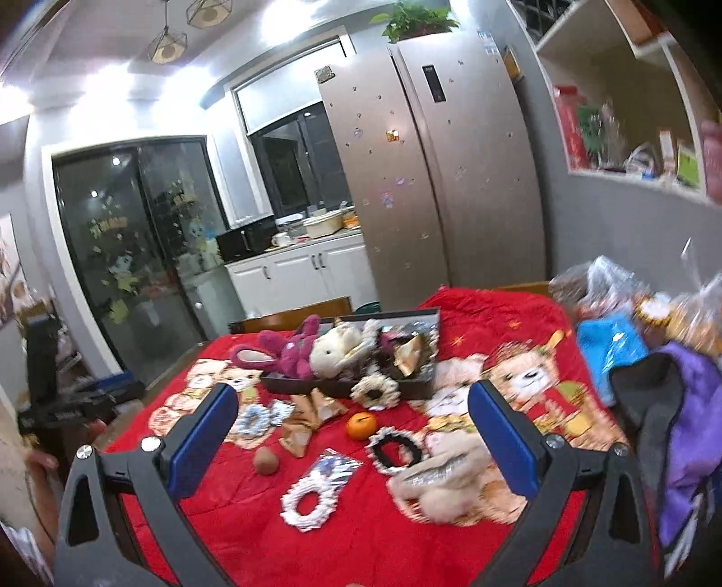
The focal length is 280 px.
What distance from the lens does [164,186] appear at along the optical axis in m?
1.707

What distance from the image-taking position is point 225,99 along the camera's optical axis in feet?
6.129

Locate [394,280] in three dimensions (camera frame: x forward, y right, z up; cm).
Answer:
(142.0, 20.9, 10.9)

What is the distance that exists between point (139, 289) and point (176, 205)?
0.776 metres

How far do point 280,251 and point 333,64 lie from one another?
1360mm

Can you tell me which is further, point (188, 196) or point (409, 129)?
point (188, 196)

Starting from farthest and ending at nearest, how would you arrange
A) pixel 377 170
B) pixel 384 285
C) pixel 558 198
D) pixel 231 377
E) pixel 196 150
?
pixel 196 150 > pixel 384 285 > pixel 377 170 > pixel 558 198 > pixel 231 377

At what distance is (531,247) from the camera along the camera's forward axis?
110.9 centimetres

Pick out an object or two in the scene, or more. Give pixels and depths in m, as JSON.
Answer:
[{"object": "black-and-white scrunchie", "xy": [397, 452], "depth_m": 0.311}, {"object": "beige plush toy", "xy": [444, 483], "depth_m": 0.210}]

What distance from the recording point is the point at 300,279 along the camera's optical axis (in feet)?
6.789

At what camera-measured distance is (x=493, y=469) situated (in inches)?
9.15

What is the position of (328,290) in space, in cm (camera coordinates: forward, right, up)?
(204.4, -19.0, 7.9)

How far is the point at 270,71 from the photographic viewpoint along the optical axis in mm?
1700

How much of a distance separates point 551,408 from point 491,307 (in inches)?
11.24

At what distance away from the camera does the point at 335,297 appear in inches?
80.90

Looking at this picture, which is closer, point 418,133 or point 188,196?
point 418,133

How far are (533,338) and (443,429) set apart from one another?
227 millimetres

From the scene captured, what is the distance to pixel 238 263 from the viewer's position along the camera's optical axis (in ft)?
7.072
